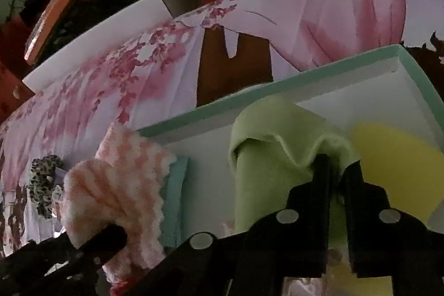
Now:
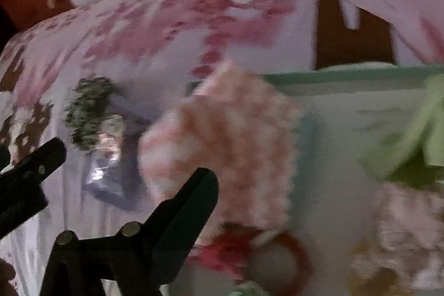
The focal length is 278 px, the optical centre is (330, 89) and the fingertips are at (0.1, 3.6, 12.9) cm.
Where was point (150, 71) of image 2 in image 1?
[84, 141]
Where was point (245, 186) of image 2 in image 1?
[136, 232]
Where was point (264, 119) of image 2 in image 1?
[139, 172]
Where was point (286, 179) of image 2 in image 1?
[157, 225]
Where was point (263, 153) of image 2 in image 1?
[137, 204]
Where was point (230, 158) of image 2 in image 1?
[121, 210]
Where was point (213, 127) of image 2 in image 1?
[100, 186]
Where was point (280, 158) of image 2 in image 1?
[151, 206]
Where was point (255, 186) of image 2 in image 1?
[142, 231]
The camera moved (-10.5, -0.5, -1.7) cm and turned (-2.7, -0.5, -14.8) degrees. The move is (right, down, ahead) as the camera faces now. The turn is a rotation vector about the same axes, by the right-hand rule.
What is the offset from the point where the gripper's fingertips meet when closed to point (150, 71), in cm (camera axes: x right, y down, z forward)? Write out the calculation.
Match in image 1: (84, 141)
Lens distortion: too large to triangulate
Depth by eye ≈ 24.9 cm
Right of the camera ≈ -19.1 cm
Down from the camera ≈ -1.9 cm
From the fingertips = (right, down, depth) − fingertips = (-19.1, -1.9, 24.9) − (0.1, 3.6, 12.9) = (-19.2, -5.5, 12.0) cm
Is that point where the fingertips would close? no
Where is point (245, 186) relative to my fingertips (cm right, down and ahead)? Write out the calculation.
Match in image 1: (136, 232)
Lens distortion: too large to triangulate
Depth by eye ≈ 16.0 cm
Right of the camera ≈ -5.3 cm
Down from the camera ≈ 6.0 cm
From the fingertips = (right, down, depth) − fingertips = (-5.3, 6.0, 16.0) − (0.1, 3.6, 12.9) = (-5.4, 2.4, 3.1) cm
Is that point where the fingertips would close? no
